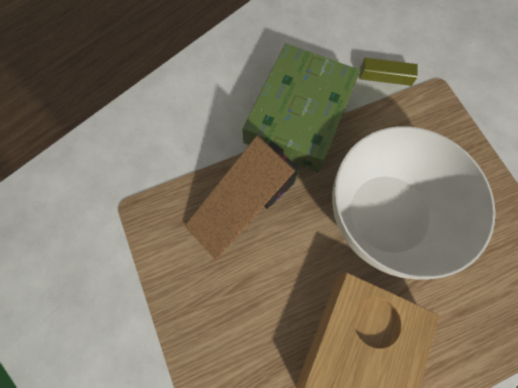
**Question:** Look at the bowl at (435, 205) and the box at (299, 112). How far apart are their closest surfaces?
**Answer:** About 19mm.

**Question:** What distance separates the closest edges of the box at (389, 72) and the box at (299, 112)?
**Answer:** About 17mm.

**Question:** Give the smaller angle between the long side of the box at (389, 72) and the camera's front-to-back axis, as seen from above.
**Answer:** About 85 degrees.

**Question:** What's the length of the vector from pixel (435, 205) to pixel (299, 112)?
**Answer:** About 177mm.

